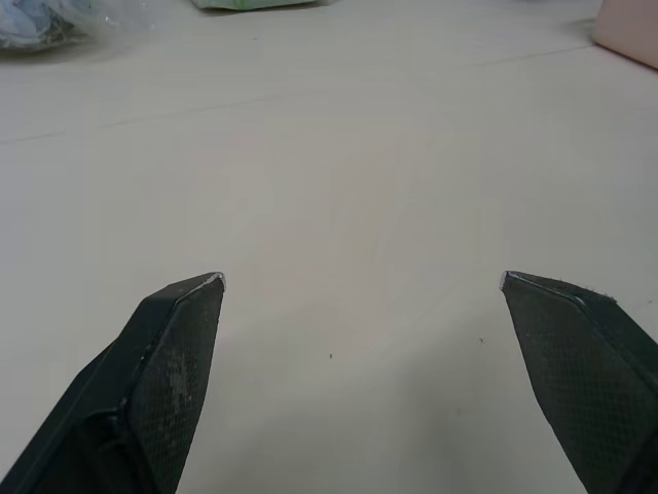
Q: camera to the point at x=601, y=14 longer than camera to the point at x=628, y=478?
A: Yes
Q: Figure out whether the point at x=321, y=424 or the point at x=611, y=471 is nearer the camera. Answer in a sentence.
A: Of the point at x=321, y=424 and the point at x=611, y=471, the one nearer the lens is the point at x=611, y=471.
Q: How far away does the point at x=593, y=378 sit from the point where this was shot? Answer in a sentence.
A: The distance from the camera to the point at x=593, y=378 is 2.6 inches.
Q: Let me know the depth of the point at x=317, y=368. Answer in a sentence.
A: In this image, the depth of the point at x=317, y=368 is roughly 5.0 inches.
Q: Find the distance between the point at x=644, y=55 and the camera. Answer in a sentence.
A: Seen from the camera, the point at x=644, y=55 lies at a depth of 14.0 inches.
